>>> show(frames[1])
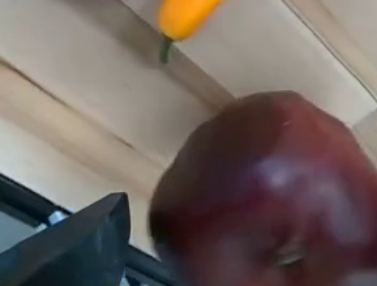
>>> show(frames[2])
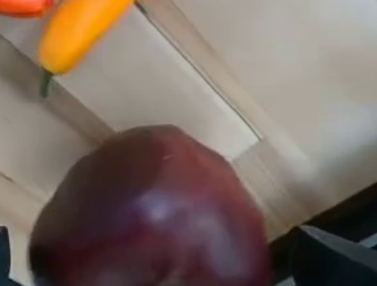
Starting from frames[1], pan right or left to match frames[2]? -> Right
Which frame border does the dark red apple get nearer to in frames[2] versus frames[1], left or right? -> Left
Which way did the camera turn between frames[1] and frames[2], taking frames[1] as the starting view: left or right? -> Right
